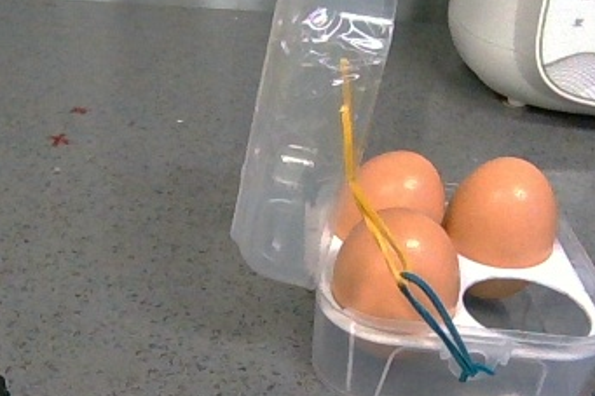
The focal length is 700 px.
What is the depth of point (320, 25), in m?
0.193
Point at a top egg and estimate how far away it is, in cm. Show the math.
Position in the image: (501, 218)
Edges: (490, 265), (517, 159)
Apparent size = sqrt((517 - 490)**2 + (265 - 159)**2) = 109 px
Actual size ~ 4.2 cm
Depth = focal length * actual size / apparent size = 700 * 4.2 / 109 = 27.0 cm
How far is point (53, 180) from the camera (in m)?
0.360
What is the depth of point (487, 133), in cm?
44.8
